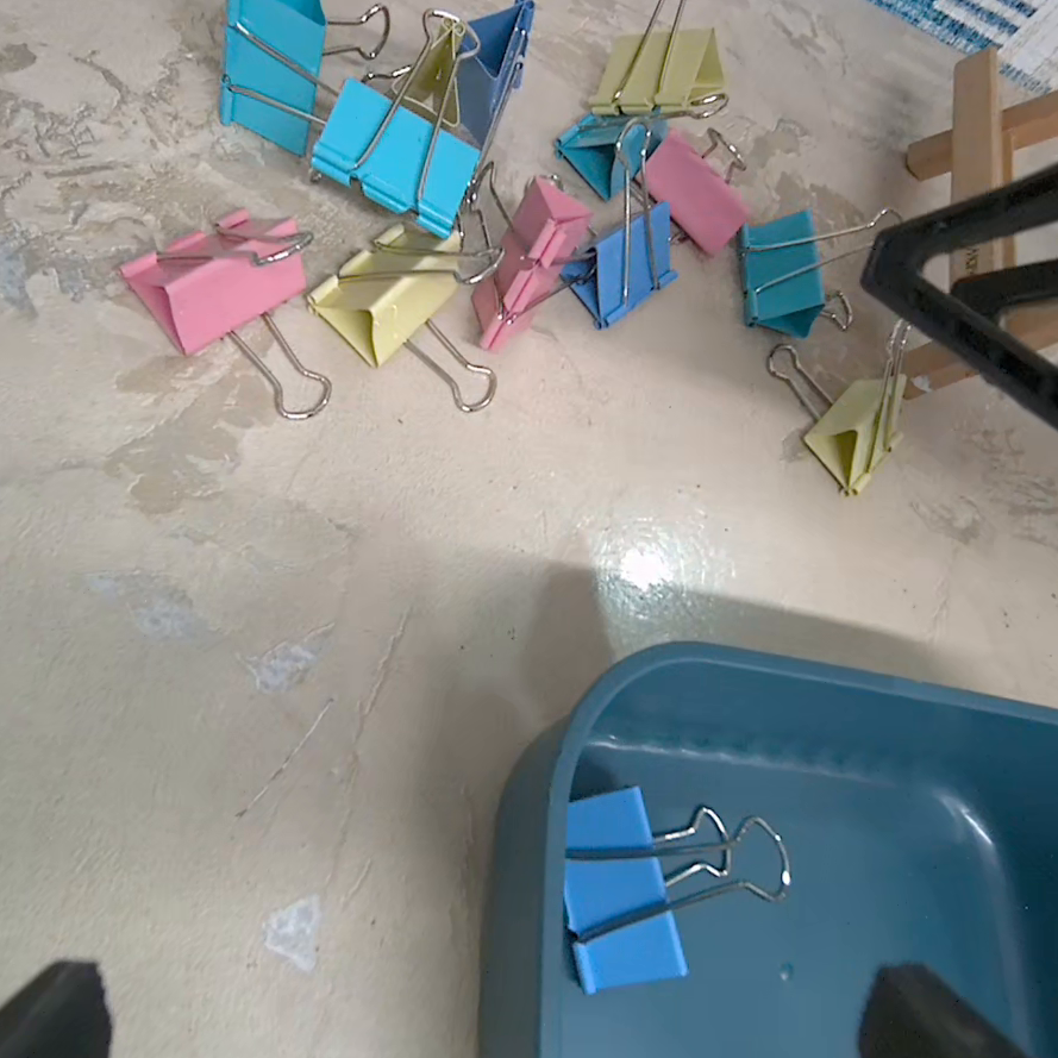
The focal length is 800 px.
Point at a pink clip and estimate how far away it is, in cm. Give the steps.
Pixel: (687, 185)
Edges: (652, 152), (734, 234)
Size in pixels = sqrt((734 - 652)**2 + (234 - 152)**2) = 116 px
Physical size ~ 5.0 cm
Distance = focal length * physical size / size in pixels = 800 * 5.0 / 116 = 34.5 cm
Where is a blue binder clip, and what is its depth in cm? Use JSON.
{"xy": [274, 16], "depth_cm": 25.7}
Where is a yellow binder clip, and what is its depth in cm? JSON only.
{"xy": [663, 75], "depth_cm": 33.8}
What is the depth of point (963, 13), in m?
0.544
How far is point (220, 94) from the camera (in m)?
0.285
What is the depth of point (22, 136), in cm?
25.9
